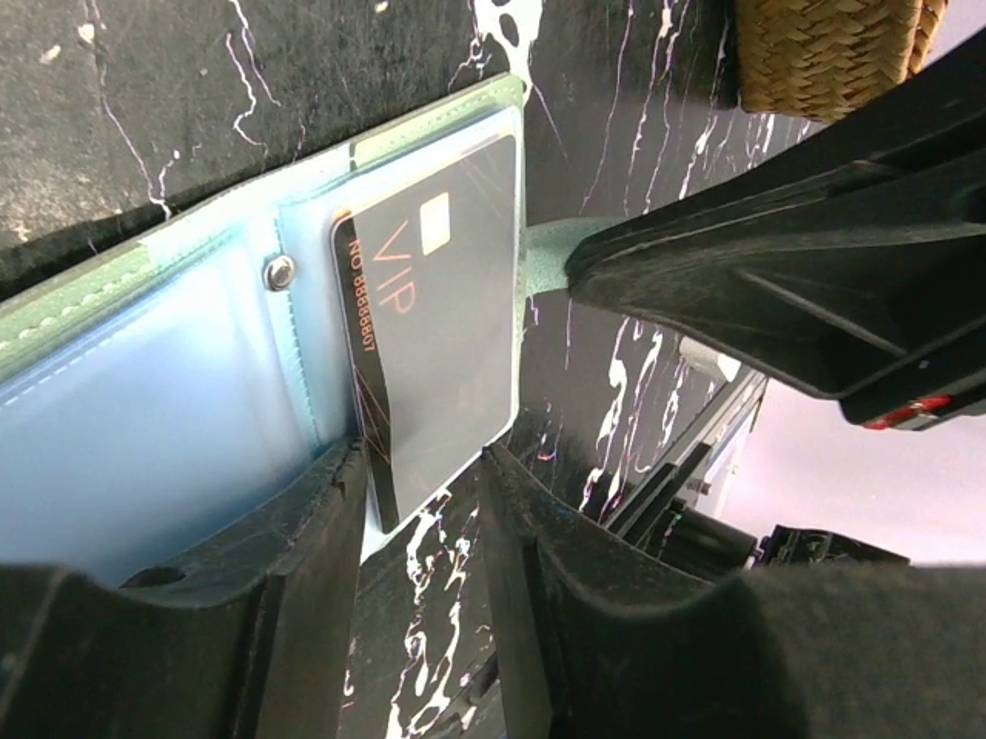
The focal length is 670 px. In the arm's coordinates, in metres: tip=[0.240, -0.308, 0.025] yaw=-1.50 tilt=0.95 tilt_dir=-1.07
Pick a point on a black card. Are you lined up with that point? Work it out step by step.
Black card: pixel (424, 245)
Spot straight below the gripper: (397, 444)
Gap right in the picture ≈ 0.008 m
Gap up in the picture ≈ 0.046 m
Picture right, in the arm's axes = (cos(yaw), sin(yaw)) = (cos(-1.50), sin(-1.50)) = (0.071, -0.997)
Picture up, in the arm's axes = (-sin(yaw), cos(yaw)) = (0.997, 0.071)
Move = gap right * picture right + gap up * picture up = 0.008 * (0.071, -0.997) + 0.046 * (0.997, 0.071) = (0.046, -0.005) m
Goal = tip + move = (0.240, -0.308) + (0.046, -0.005) = (0.286, -0.313) m
Distance to move = sqrt(0.046^2 + (-0.005)^2) = 0.046 m
Lined up (within 0.02 m)? 0.046 >= 0.02, so no
